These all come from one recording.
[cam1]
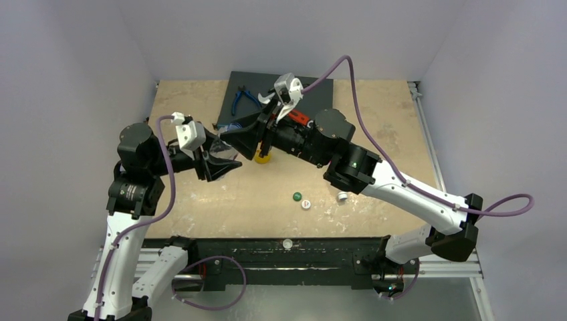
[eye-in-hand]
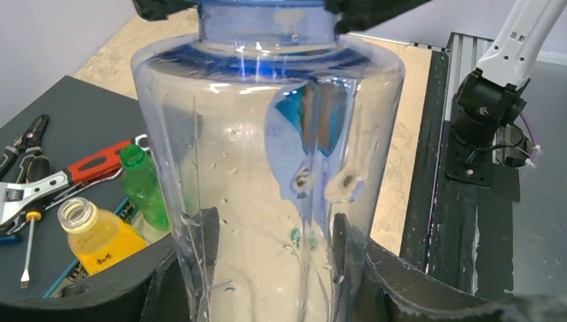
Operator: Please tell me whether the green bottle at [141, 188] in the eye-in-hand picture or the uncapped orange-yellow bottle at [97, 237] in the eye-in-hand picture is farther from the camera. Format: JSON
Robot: {"estimate": "green bottle"}
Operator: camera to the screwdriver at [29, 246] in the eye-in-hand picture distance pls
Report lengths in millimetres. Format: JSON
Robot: {"estimate_mm": 482}
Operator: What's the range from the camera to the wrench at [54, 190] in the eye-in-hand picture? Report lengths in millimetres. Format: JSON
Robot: {"estimate_mm": 524}
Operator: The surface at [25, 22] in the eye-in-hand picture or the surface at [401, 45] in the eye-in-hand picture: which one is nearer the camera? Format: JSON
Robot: {"estimate": "surface at [25, 22] in the eye-in-hand picture"}
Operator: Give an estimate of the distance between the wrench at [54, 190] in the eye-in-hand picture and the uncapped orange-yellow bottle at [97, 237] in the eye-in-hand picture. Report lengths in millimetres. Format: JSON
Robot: {"estimate_mm": 233}
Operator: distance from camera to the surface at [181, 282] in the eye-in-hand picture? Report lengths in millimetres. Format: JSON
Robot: {"estimate_mm": 94}
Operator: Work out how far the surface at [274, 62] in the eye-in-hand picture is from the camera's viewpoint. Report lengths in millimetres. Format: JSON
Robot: {"estimate_mm": 64}
